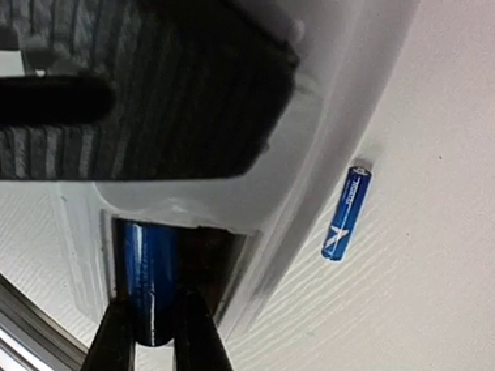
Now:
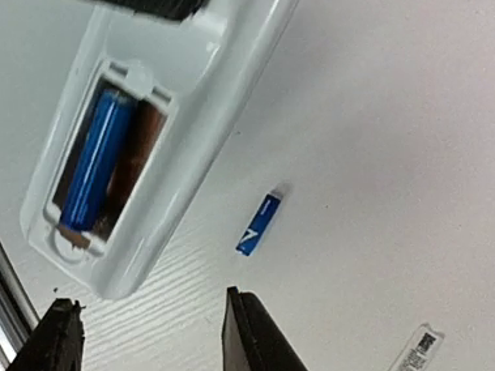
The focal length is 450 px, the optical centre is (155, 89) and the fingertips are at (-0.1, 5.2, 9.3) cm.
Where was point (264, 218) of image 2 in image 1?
[352, 207]
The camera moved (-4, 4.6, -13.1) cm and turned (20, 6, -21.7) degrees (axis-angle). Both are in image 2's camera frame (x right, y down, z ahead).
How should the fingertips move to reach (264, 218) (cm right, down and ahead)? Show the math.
In image 1: (352, 207)
Lens distortion: noticeable, but triangulation still works here
Without the rotation = (352, 207) rotated by (-20, -6, 21.7) degrees = (234, 460)
Shift in y = 460 − 218 = 242 px
Pixels from centre = 460 − 89 = 371 px
Depth = (focal length × move down − pixels from centre × move ahead) / shift = (450 × 4.6 − 371 × (-13.1)) / 242 = (2070 − (-4860.1)) / 242 = 6930.1 / 242 = 28.6 cm
Right of the camera ≈ 7.3 cm
Down from the camera ≈ 8.6 cm
From the fingertips = (right, down, depth) − fingertips = (7.3, 8.6, 28.6) − (-0.1, 5.2, 9.3) = (7.4, 3.4, 19.3) cm
Would closing now pinch that exact spot? no
